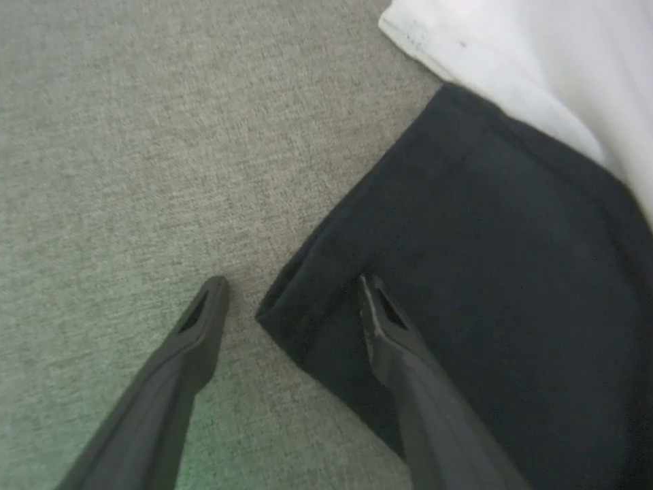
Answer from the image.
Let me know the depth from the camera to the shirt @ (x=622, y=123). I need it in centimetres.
10.8 centimetres.
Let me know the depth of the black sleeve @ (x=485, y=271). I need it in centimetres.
11.1 centimetres.
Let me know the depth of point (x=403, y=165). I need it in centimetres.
11.5 centimetres.
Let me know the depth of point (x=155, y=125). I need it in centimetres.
11.2 centimetres.
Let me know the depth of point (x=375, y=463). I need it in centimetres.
9.5 centimetres.
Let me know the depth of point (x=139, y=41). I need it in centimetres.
12.2 centimetres.
